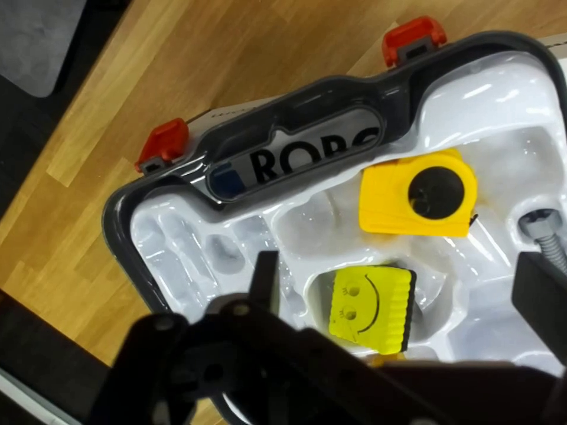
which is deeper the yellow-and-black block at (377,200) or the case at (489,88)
the yellow-and-black block
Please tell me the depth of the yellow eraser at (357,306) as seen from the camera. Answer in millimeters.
about 262 mm
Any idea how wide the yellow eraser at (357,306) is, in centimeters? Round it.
about 5 cm
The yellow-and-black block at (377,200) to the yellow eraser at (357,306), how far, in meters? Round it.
about 0.07 m
